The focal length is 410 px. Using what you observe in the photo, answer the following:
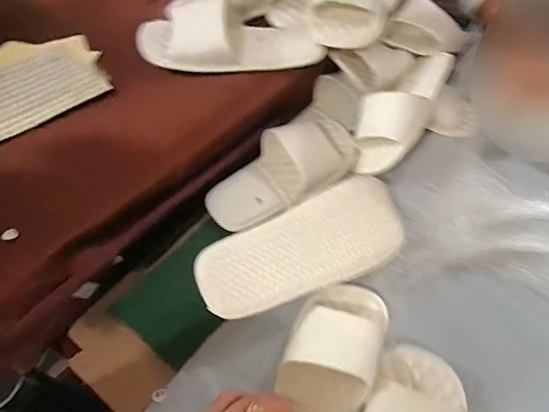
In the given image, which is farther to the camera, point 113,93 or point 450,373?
point 113,93

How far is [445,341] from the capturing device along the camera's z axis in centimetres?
44.7

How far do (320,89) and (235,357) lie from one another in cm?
44.6

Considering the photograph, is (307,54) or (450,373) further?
(307,54)

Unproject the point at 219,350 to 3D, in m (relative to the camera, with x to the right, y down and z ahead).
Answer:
(-0.061, 0.162, 0.457)

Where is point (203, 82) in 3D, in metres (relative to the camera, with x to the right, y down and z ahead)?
(-0.099, -0.174, 0.600)

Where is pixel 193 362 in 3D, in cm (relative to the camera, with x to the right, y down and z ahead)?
(-8.7, 16.8, 44.3)

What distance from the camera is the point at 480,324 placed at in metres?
0.45

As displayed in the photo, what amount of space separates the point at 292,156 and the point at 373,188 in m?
0.12

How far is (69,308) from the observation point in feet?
1.48

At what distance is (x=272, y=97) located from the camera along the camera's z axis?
577mm

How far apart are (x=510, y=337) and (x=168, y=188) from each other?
430 mm

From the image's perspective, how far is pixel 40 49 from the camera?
644mm

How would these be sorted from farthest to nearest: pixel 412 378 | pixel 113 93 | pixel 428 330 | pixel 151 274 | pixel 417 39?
pixel 417 39, pixel 113 93, pixel 151 274, pixel 428 330, pixel 412 378

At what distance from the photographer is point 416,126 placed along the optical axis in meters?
0.56

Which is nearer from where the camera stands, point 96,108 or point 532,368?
point 532,368

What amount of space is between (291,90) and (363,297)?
12.75 inches

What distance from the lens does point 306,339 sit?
0.43 metres

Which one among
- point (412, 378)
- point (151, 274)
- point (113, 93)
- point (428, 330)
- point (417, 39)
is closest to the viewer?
point (412, 378)

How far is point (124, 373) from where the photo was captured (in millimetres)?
472

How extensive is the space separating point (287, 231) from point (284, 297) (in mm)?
77

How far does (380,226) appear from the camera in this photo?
499 millimetres

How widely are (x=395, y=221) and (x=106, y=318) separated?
371 mm
